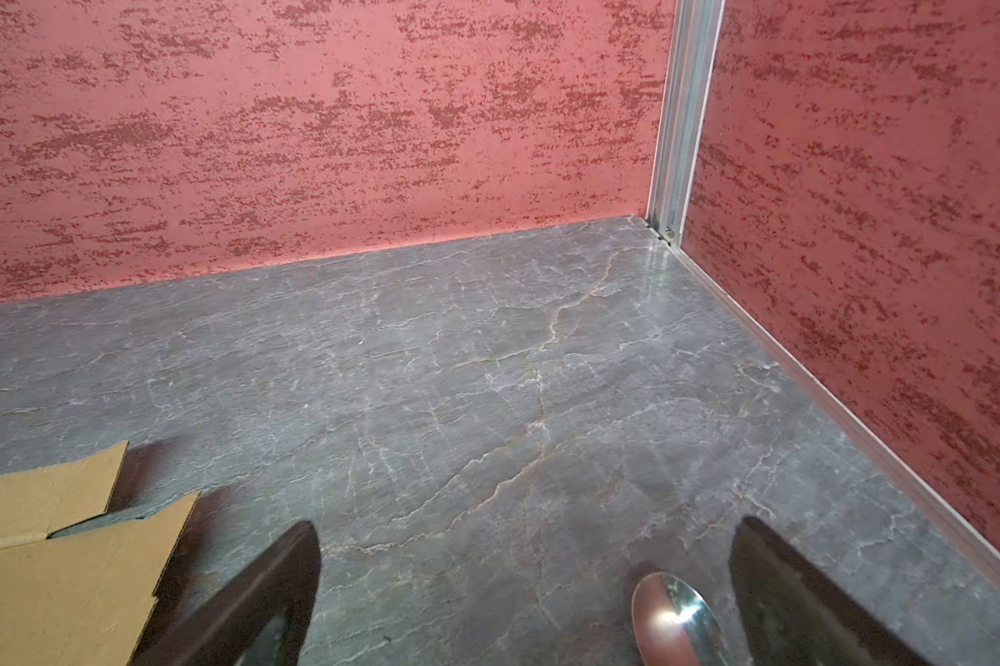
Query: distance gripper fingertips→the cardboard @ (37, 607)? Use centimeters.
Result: 26 centimeters
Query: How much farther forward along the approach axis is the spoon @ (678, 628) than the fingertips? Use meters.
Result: 0.03 meters
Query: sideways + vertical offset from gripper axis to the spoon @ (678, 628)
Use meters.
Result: right: 0.07 meters / down: 0.10 meters
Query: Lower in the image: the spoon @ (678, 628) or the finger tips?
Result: the spoon @ (678, 628)
